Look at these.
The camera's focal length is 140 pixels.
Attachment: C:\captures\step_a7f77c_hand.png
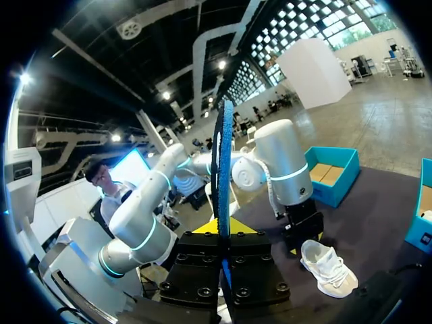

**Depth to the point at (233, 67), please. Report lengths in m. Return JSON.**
{"result_m": 6.75}

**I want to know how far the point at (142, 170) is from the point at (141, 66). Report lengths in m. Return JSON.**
{"result_m": 4.33}

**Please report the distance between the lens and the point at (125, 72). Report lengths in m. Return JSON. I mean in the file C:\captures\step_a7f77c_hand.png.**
{"result_m": 3.17}

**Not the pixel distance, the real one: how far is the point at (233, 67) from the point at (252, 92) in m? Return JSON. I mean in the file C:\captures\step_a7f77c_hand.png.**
{"result_m": 1.89}

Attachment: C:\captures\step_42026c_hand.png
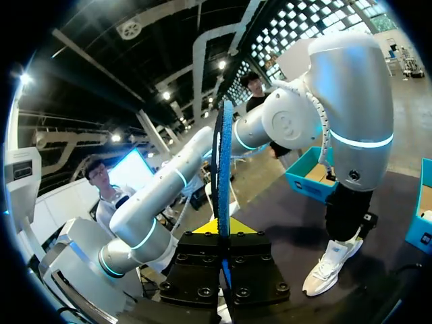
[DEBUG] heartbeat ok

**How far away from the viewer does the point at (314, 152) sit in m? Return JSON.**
{"result_m": 0.84}

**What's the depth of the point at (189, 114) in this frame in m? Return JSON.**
{"result_m": 7.14}

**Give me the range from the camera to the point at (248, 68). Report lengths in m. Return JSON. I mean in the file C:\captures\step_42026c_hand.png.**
{"result_m": 6.35}

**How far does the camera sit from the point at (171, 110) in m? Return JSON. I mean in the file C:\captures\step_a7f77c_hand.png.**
{"result_m": 6.89}

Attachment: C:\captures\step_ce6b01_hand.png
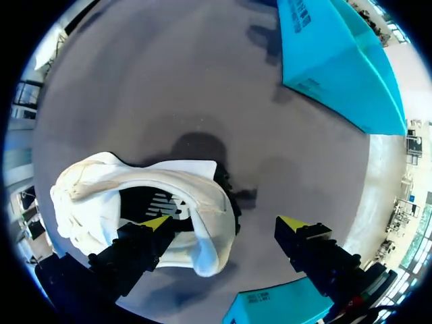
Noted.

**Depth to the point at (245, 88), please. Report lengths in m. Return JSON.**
{"result_m": 0.17}

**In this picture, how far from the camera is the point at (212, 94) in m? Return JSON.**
{"result_m": 0.17}

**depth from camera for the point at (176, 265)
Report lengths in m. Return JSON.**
{"result_m": 0.10}

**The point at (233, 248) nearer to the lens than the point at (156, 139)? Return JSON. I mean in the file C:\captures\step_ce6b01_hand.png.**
{"result": false}

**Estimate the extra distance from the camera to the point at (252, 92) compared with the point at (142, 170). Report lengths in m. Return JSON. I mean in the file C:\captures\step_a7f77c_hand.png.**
{"result_m": 5.33}

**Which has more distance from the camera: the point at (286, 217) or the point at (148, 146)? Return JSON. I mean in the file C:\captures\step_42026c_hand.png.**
{"result": "point at (148, 146)"}

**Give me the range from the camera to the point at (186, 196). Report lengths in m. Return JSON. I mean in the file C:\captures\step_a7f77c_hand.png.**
{"result_m": 3.39}

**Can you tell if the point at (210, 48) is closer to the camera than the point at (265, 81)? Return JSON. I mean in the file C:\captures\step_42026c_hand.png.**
{"result": true}

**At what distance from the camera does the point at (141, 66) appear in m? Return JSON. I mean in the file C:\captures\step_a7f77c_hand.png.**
{"result_m": 3.42}

